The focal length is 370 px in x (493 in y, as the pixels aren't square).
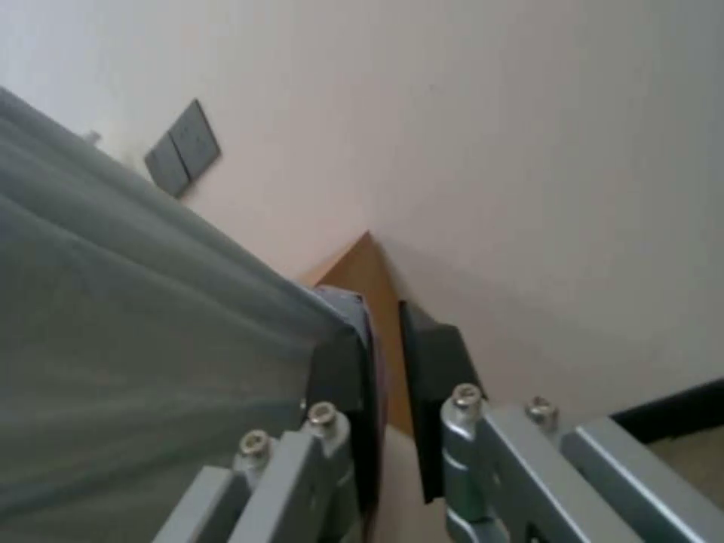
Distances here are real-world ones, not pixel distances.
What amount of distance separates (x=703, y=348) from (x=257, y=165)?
77.8 centimetres

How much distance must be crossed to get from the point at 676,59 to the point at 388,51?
1.283ft

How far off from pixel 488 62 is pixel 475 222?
0.605 feet

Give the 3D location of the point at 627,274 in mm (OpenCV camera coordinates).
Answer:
(407, 1, 560)

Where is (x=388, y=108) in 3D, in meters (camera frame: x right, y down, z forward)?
(0.043, -0.205, 0.609)

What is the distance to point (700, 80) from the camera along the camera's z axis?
1.564 feet

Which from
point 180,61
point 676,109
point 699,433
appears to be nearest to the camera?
point 676,109

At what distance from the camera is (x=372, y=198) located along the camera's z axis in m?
0.655

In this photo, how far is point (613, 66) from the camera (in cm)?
50.1

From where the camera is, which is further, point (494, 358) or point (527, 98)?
point (494, 358)

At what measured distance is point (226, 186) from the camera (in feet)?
2.440

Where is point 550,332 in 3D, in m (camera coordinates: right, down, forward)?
(0.318, 0.075, 0.618)

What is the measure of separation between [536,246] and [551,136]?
5.12 inches

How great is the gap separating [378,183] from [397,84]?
0.125 metres

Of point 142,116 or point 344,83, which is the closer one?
point 344,83

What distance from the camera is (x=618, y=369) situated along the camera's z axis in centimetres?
60.0

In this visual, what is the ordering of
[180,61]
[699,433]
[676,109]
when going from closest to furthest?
1. [676,109]
2. [699,433]
3. [180,61]

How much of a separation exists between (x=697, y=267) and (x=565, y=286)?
173 millimetres

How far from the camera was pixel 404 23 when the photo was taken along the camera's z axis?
0.569 metres

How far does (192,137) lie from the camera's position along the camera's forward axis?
73.9 centimetres

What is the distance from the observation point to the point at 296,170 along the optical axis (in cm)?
68.8

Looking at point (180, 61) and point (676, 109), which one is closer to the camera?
point (676, 109)

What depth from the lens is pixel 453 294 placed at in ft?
2.140
